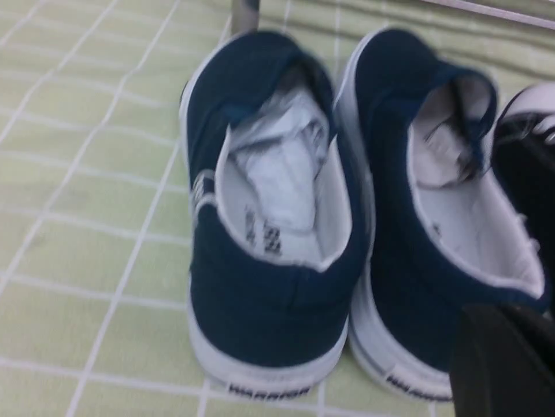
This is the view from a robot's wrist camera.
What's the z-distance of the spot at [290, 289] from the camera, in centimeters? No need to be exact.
That's 17 cm.

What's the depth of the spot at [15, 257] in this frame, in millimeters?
The depth is 248 mm.

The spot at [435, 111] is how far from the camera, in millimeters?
The camera is 290 mm from the spot at [435, 111].

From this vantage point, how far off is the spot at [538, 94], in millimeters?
About 342 mm.

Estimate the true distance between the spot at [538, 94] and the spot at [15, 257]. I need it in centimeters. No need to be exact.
Approximately 32 cm.

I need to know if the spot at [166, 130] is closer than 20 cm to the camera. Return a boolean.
False

